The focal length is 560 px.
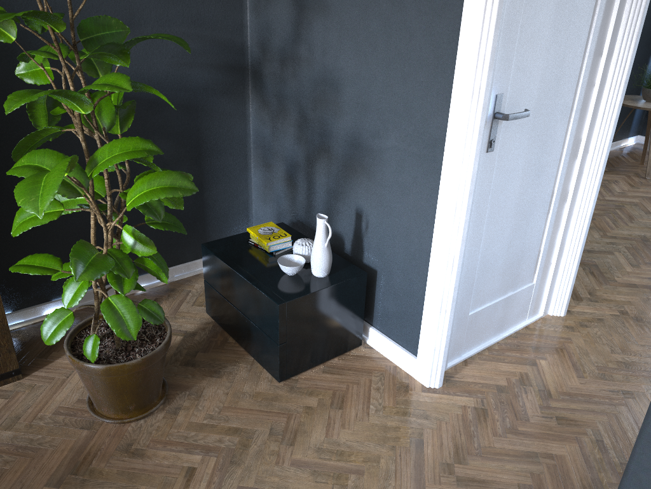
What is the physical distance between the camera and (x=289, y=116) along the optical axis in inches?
107

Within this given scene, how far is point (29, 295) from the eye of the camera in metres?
2.63

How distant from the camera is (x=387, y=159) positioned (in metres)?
2.25

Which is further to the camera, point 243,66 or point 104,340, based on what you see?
point 243,66

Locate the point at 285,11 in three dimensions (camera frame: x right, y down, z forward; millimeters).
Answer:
(-179, -1085, 2534)

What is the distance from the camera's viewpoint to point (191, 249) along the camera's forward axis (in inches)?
122

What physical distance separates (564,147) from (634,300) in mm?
1150

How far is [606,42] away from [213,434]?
86.1 inches

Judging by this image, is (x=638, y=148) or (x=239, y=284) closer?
(x=239, y=284)

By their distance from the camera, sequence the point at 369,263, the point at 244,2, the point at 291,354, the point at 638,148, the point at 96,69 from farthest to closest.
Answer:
1. the point at 638,148
2. the point at 244,2
3. the point at 369,263
4. the point at 291,354
5. the point at 96,69

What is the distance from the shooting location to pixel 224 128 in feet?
9.63

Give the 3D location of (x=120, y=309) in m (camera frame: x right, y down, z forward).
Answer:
(-0.67, 0.18, 1.83)

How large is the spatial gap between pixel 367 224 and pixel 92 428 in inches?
53.2

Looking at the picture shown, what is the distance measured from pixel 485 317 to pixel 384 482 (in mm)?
951

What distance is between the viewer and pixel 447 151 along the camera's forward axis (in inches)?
76.8

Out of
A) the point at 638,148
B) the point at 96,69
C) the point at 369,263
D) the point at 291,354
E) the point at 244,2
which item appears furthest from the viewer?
the point at 638,148

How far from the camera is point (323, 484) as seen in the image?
190 centimetres

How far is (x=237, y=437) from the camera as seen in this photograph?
2072mm

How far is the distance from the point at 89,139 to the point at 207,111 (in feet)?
1.95

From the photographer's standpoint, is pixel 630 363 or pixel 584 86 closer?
pixel 584 86

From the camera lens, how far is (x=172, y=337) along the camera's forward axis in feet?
8.58

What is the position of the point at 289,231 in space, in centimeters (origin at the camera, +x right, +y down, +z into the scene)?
(-18, -11, 277)

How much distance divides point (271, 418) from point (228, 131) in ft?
5.01
